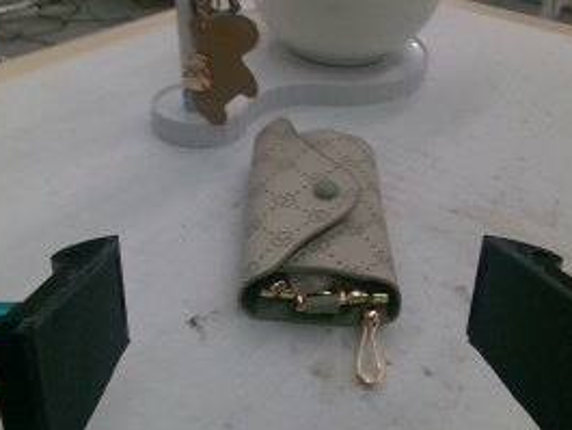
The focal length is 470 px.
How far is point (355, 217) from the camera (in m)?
0.19
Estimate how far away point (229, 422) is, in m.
0.15
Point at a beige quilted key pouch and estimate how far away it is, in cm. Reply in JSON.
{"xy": [318, 275], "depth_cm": 17.5}
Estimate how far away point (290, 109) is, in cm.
31.0
